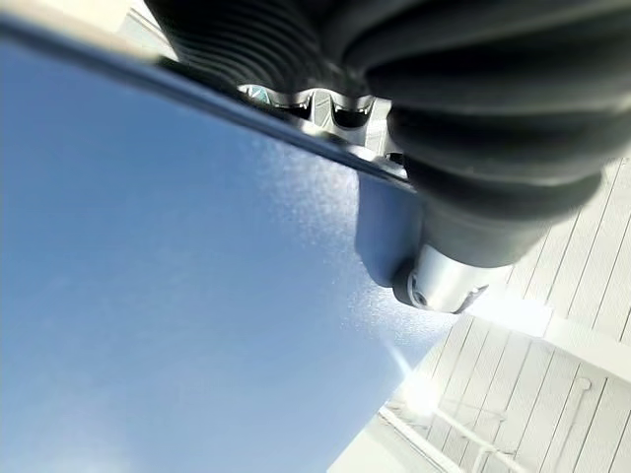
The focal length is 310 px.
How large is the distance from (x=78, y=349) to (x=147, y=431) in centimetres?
4.9

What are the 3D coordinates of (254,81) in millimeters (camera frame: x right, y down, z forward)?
(-19, -48, 88)

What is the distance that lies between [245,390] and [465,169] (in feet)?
0.34

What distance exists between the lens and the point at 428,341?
0.523 feet

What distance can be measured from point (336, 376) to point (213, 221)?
9.7cm

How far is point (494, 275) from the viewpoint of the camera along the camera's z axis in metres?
0.08

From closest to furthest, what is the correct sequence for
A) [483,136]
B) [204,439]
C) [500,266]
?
[483,136] < [500,266] < [204,439]

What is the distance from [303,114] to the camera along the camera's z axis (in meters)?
0.12

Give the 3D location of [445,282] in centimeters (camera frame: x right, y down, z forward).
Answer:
(3.5, 0.8, 8.7)

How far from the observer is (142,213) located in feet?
0.21

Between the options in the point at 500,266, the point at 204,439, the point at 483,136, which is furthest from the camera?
the point at 204,439

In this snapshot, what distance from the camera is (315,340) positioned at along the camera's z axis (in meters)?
0.12

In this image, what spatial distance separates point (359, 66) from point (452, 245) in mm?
46

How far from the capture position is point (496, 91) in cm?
4.6

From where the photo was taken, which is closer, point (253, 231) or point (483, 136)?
point (483, 136)

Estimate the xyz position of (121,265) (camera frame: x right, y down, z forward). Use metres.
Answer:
(-0.043, 0.003, 0.067)

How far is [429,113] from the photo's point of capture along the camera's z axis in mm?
65

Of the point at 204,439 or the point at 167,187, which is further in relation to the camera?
the point at 204,439

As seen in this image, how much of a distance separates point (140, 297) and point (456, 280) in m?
0.08

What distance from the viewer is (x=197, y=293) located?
3.17 inches

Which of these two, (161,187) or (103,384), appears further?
(103,384)

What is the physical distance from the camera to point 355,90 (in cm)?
9.8

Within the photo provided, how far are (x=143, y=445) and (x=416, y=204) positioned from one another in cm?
12.4
